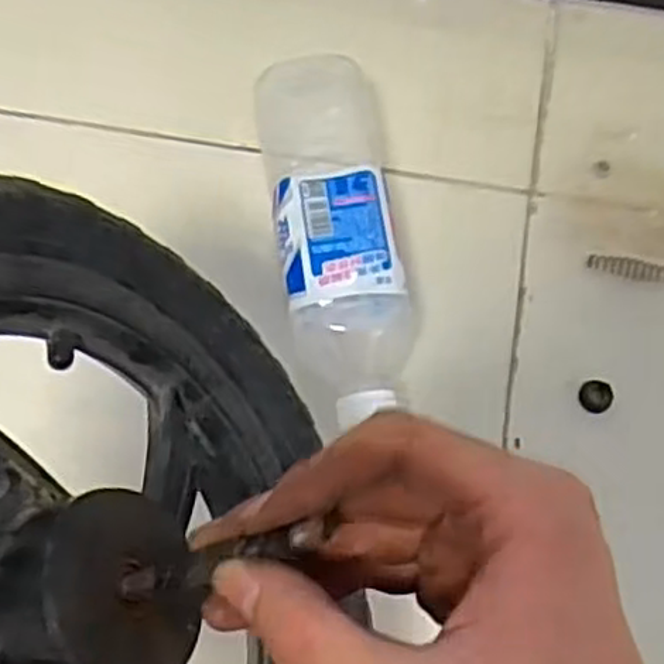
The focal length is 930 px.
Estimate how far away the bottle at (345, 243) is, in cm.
51.2
